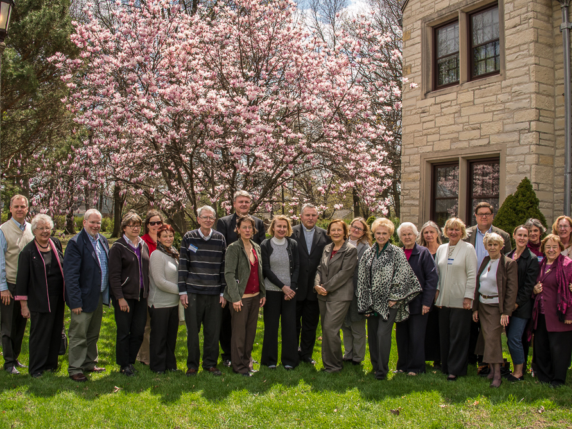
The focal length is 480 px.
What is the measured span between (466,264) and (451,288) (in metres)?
0.30

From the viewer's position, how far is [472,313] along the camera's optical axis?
5075 mm

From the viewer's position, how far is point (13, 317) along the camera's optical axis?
5.31 meters

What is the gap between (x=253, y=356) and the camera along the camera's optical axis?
236 inches

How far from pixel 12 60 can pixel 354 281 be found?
7470 mm

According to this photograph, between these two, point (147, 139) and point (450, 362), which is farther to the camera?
point (147, 139)

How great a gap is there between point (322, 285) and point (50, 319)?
291 centimetres

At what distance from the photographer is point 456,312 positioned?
501 cm

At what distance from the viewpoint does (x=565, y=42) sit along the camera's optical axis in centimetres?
734

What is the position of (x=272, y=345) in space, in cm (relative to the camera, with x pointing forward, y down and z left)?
(545, 149, 15)

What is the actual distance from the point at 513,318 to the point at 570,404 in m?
0.98

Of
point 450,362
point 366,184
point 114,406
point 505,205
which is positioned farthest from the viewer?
point 366,184

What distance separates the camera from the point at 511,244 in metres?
7.47

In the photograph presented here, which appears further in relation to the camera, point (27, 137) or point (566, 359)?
point (27, 137)

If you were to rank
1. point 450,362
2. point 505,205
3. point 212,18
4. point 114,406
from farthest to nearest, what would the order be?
point 212,18
point 505,205
point 450,362
point 114,406

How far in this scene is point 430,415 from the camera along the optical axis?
4.04m

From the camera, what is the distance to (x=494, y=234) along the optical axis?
4.89 m

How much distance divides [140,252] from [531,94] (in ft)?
20.9

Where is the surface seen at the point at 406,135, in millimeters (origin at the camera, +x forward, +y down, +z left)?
(9701, -1604, -2462)

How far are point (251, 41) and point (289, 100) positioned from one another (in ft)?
5.00

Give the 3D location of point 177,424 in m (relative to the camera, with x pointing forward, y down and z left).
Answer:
(3.96, 1.72, 0.89)

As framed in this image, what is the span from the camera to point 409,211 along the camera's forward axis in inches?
378

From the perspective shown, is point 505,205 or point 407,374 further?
point 505,205
